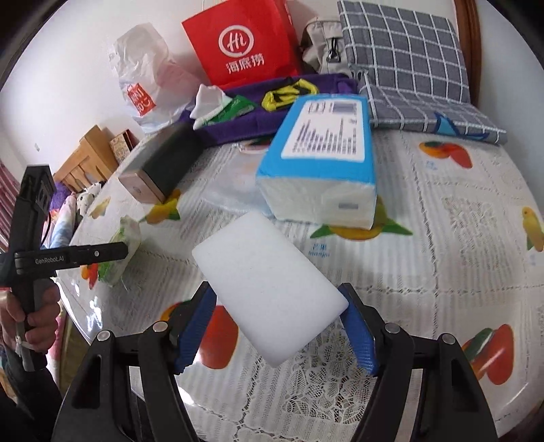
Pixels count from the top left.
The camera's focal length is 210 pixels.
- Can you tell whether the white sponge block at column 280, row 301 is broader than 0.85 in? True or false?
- true
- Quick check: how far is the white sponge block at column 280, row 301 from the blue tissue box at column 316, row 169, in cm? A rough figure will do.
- Roughly 9 cm in a straight line.
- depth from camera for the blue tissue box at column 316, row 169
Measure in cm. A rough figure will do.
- It's about 14 cm away.
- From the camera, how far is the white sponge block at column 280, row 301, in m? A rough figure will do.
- It's roughly 0.10 m from the lens.
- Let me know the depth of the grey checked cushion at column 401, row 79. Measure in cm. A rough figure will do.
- About 26 cm from the camera.
